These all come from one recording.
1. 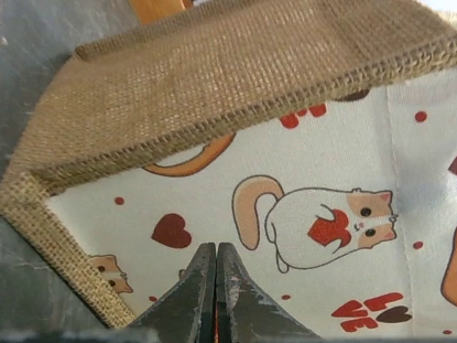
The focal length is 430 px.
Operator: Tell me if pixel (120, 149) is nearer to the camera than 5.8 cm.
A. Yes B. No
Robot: B.
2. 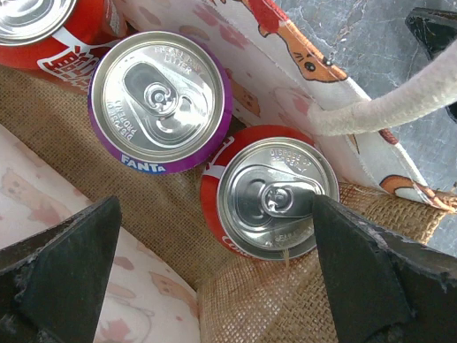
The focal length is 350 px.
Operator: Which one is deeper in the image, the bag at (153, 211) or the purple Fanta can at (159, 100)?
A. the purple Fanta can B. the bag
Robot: B.
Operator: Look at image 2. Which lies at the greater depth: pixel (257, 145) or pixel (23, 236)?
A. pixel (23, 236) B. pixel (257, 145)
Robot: A.
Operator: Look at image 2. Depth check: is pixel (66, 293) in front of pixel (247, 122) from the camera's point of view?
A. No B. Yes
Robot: B.
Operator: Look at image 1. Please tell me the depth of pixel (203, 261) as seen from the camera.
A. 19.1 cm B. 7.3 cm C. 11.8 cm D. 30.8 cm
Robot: C.
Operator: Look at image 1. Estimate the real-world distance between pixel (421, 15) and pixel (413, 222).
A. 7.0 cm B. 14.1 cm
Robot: A.
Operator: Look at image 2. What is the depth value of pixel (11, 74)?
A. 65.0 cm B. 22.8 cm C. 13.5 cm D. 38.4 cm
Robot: B.
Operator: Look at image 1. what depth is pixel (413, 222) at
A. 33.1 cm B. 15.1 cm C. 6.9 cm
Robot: B.
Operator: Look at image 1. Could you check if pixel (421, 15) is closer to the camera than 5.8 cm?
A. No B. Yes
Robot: A.
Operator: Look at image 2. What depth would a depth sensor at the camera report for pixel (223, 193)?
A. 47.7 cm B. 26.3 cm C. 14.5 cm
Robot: C.
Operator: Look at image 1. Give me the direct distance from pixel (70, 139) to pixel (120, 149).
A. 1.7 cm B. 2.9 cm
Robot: B.
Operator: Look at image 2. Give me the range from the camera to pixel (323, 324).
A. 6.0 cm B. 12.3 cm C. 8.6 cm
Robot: B.
